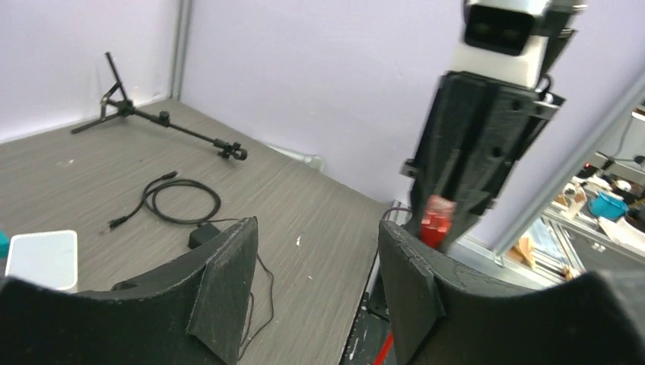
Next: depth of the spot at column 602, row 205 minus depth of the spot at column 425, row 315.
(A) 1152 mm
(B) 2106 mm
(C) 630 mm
(A) 1152 mm

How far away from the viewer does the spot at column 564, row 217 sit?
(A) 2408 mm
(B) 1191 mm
(B) 1191 mm

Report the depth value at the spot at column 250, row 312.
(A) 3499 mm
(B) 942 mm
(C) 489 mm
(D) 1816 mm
(C) 489 mm

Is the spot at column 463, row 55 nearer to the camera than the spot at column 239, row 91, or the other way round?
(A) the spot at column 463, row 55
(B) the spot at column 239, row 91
(A) the spot at column 463, row 55

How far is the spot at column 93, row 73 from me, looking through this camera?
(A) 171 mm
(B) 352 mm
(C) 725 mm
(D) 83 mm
(C) 725 mm

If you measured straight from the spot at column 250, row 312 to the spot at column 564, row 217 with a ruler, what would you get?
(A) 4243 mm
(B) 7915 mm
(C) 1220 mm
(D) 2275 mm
(C) 1220 mm

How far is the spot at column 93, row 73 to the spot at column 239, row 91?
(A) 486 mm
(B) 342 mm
(B) 342 mm

